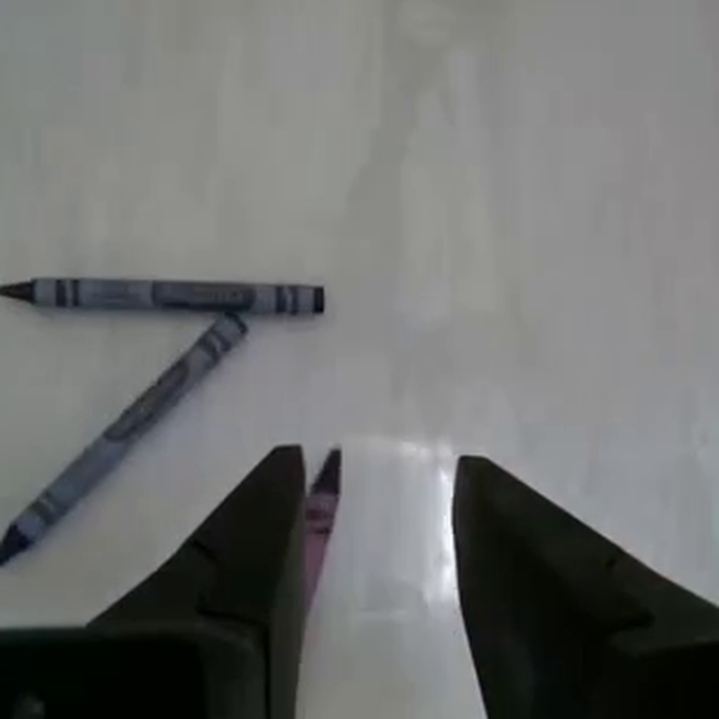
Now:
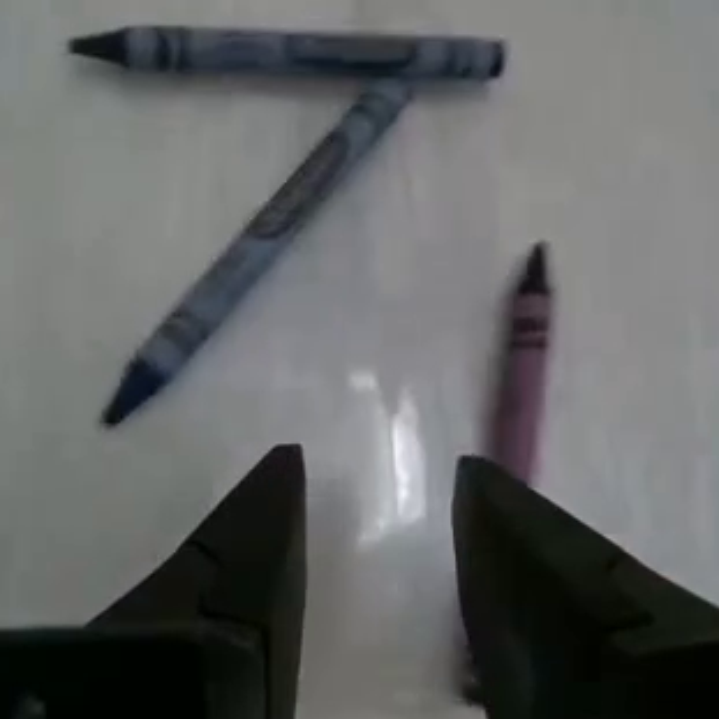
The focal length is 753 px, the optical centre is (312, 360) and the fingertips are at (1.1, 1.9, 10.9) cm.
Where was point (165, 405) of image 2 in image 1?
[31, 560]
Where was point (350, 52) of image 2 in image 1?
[201, 297]
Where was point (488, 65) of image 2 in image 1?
[311, 305]
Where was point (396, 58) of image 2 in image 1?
[236, 301]
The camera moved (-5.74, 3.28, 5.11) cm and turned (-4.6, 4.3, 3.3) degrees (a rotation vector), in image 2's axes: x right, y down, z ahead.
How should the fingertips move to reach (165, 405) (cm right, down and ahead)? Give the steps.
Same point in image 1: (31, 560)
Lens distortion: small
Corrected for the turn = (31, 560) rotated by (4.6, -4.3, -3.3) degrees = (-19, 519)
Parallax in x = -19 − 165 = -184 px
Pixels from centre = -19 − 312 = -331 px
Depth = (focal length × move right − pixels from centre × move ahead) / parallax = (753 × (-5.74) − (-331) × 5.11) / (-184) = (-4322.22 − (-1691.41)) / (-184) = -2630.81 / (-184) = 14.3 cm
Right of the camera = (x − centre x) × depth / focal length = (165 − 312) × 14.3 / 753 = -2.8 cm
Down from the camera = (y − centre y) × depth / focal length = (405 − 360) × 14.3 / 753 = 0.9 cm
Offset = (right, down, depth) − fingertips = (-2.8, 0.9, 14.3) − (1.1, 1.9, 10.9) = (-3.9, -1.0, 3.4) cm
Between the fingers? no
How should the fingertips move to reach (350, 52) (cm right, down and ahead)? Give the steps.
Same point in image 1: (201, 297)
Lens distortion: small
Corrected for the turn = (201, 297) rotated by (4.6, -4.3, -3.3) degrees = (136, 243)
Parallax in x = 136 − 350 = -214 px
Pixels from centre = 136 − 312 = -176 px
Depth = (focal length × move right − pixels from centre × move ahead) / parallax = (753 × (-5.74) − (-176) × 5.11) / (-214) = (-4322.22 − (-899.36)) / (-214) = -3422.86 / (-214) = 16.0 cm
Right of the camera = (x − centre x) × depth / focal length = (350 − 312) × 16.0 / 753 = 0.8 cm
Down from the camera = (y − centre y) × depth / focal length = (52 − 360) × 16.0 / 753 = -6.5 cm
Offset = (right, down, depth) − fingertips = (0.8, -6.5, 16.0) − (1.1, 1.9, 10.9) = (-0.3, -8.4, 5.1) cm
Between the fingers? no
